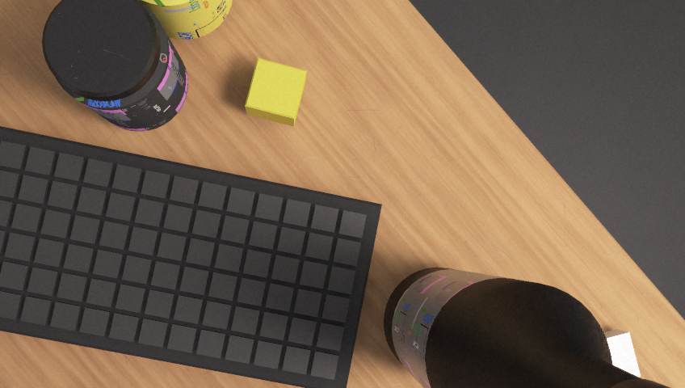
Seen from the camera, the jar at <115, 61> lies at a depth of 379 mm.
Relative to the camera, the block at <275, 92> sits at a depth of 461 mm.
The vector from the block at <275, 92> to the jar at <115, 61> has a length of 113 mm.
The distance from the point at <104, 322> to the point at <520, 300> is 283 mm.
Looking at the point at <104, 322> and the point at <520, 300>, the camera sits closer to the point at <520, 300>.
